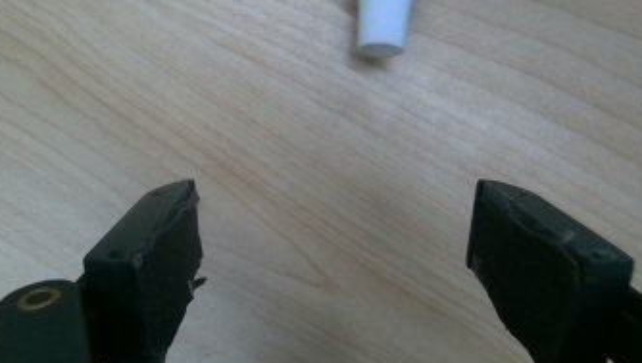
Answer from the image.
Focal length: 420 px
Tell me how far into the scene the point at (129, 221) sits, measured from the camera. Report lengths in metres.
0.076 metres or so.
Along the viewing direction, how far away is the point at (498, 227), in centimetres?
Somewhere near 8.7 centimetres.
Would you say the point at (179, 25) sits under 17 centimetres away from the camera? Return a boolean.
true
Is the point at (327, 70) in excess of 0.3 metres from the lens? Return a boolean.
false
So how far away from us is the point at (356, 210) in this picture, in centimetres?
The camera is 13.5 centimetres from the point at (356, 210).
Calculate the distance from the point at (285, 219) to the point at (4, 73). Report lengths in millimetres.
Around 101 millimetres.
